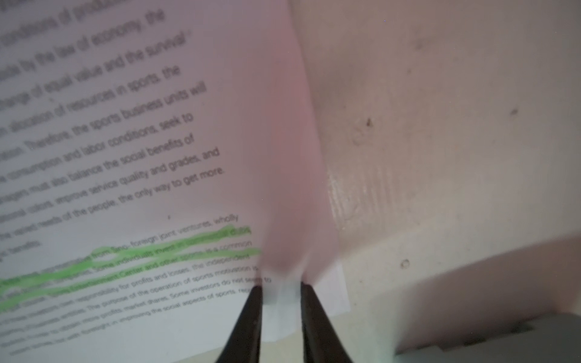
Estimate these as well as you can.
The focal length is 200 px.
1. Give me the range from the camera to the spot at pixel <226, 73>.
The camera's distance to the spot at pixel <226, 73> comes out to 2.5 inches.
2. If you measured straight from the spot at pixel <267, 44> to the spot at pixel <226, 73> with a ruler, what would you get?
The segment joining the spot at pixel <267, 44> and the spot at pixel <226, 73> has a length of 0.6 inches.
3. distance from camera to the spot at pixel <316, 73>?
Along the camera's viewing axis, the spot at pixel <316, 73> is 2.6 inches out.
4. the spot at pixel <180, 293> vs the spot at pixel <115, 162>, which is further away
Out of the spot at pixel <180, 293> and the spot at pixel <115, 162>, the one further from the camera is the spot at pixel <180, 293>.
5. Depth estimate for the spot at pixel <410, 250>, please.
The camera depth at the spot at pixel <410, 250> is 3.9 inches.
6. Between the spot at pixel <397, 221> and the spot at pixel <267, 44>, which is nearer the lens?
When the spot at pixel <267, 44> and the spot at pixel <397, 221> are compared by distance to the camera, the closer is the spot at pixel <267, 44>.
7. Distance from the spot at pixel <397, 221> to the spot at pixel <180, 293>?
The spot at pixel <180, 293> and the spot at pixel <397, 221> are 4.3 inches apart.
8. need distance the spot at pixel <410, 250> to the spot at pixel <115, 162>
The straight-line distance between the spot at pixel <410, 250> and the spot at pixel <115, 162> is 5.1 inches.
